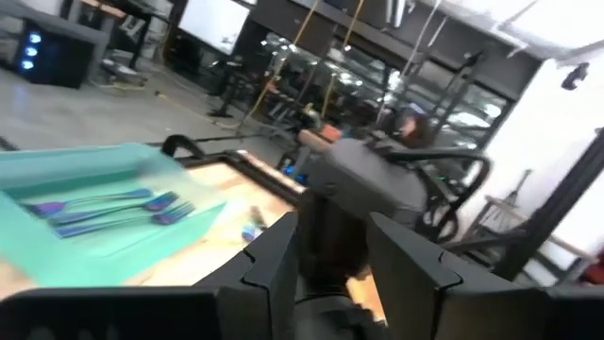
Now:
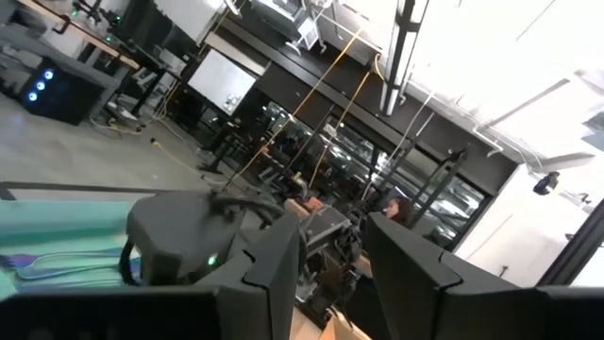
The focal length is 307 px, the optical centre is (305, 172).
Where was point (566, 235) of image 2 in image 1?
[595, 130]
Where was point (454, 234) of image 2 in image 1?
[475, 145]
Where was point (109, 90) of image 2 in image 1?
[100, 45]
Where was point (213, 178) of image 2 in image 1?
[225, 122]
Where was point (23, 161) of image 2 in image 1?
[38, 132]
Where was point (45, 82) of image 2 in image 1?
[35, 47]
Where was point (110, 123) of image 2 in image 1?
[111, 81]
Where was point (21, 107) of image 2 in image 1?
[19, 77]
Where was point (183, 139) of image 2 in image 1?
[187, 88]
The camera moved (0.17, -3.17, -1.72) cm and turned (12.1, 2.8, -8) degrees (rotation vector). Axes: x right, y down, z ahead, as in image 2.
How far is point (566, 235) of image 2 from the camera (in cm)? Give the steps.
Match in image 1: (595, 130)
Lens distortion: small
Corrected for the turn = (595, 130) rotated by (-12.1, -2.8, 8) degrees = (568, 234)
Parallax in x = 568 - 566 = 2 px, too small to triangulate
Depth by eye ≈ 379.6 cm
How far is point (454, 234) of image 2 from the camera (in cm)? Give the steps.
Match in image 1: (475, 145)
Lens distortion: small
Corrected for the turn = (475, 145) rotated by (-12.1, -2.8, 8) degrees = (455, 232)
Parallax in y = 232 - 234 = -2 px, too small to triangulate
Depth by eye ≈ 435.6 cm
